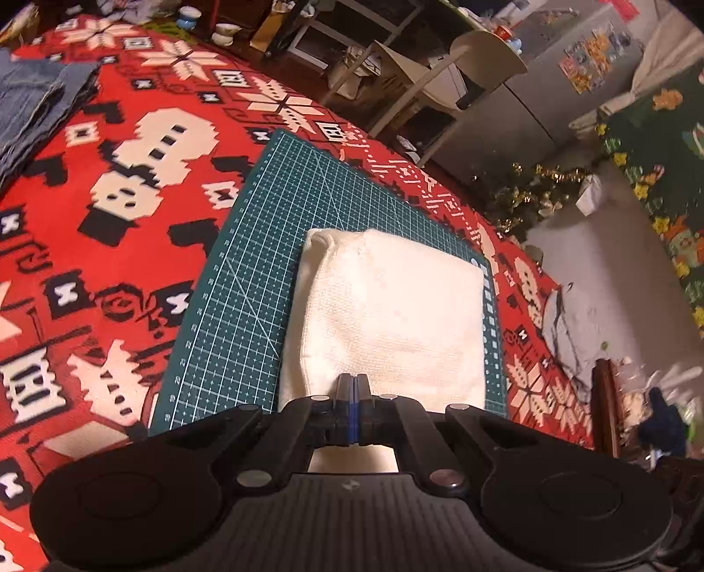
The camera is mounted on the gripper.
Query: How far does the camera sit from the green cutting mat seen at [247, 282]?
A. 13.5 cm B. 19.7 cm
Result: B. 19.7 cm
Query: Need depth of the red patterned blanket seen at [110, 185] from the camera.
A. 16.0 cm B. 33.2 cm
Result: A. 16.0 cm
Query: How much distance separates the camera from the spot at [164, 321]?
A. 28.5 cm B. 8.8 cm C. 15.8 cm D. 51.5 cm
Result: C. 15.8 cm
